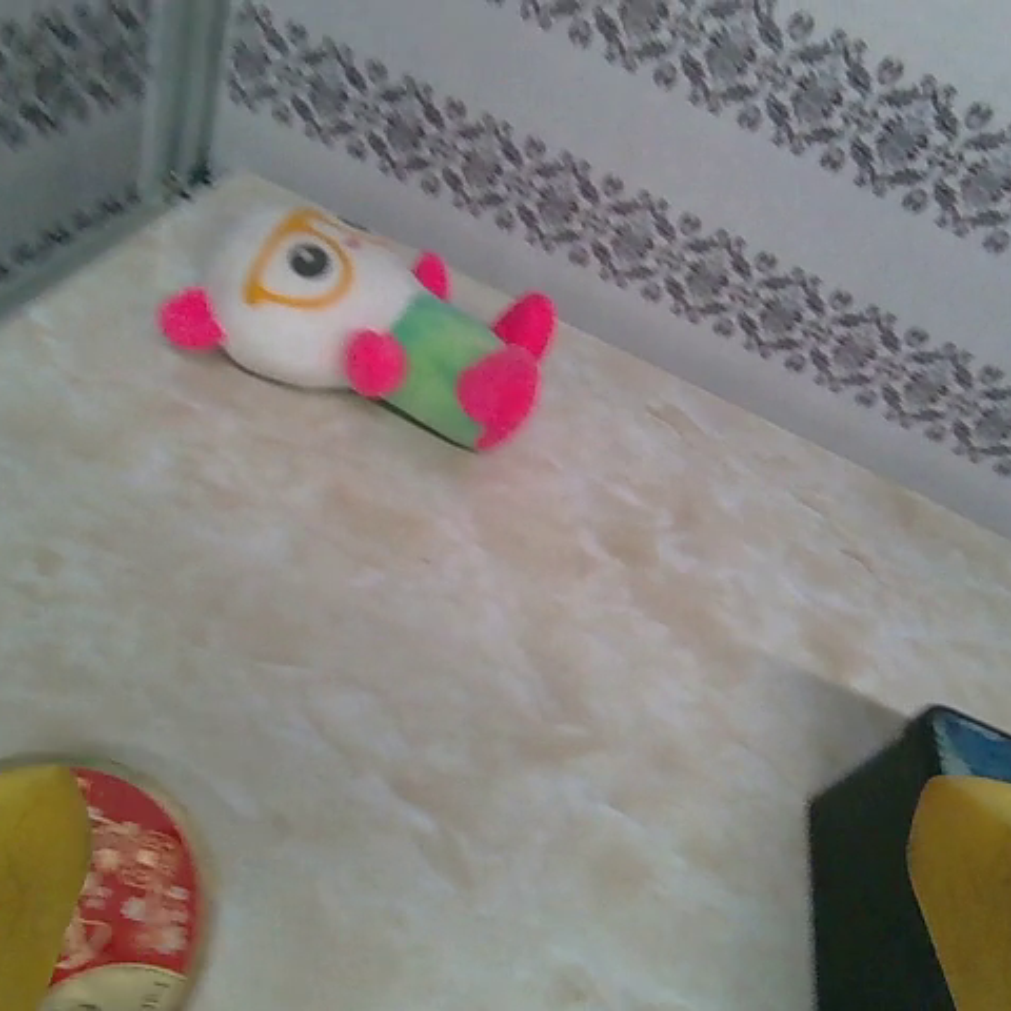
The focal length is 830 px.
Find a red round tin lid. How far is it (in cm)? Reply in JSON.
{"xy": [135, 932], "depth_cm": 23.1}
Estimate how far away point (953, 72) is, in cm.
48.1
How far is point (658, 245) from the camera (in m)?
0.588
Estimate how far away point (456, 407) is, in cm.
43.6
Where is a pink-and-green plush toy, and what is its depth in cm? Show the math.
Position in the image: (308, 300)
Edge pixels: (211, 264), (538, 381)
Size in the image = sqrt((538 - 211)**2 + (381 - 264)**2) = 347 px
True size ~ 17.8 cm
Distance = focal length * true size / size in the image = 830 * 17.8 / 347 = 42.6 cm
